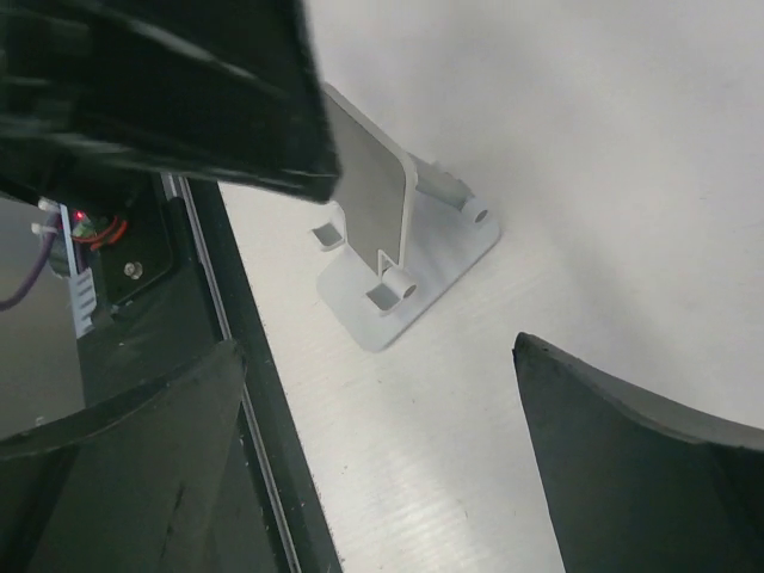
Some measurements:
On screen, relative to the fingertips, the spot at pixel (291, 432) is lower.
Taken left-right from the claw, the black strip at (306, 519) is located 4 cm to the left.
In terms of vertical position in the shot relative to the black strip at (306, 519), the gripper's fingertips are further up.
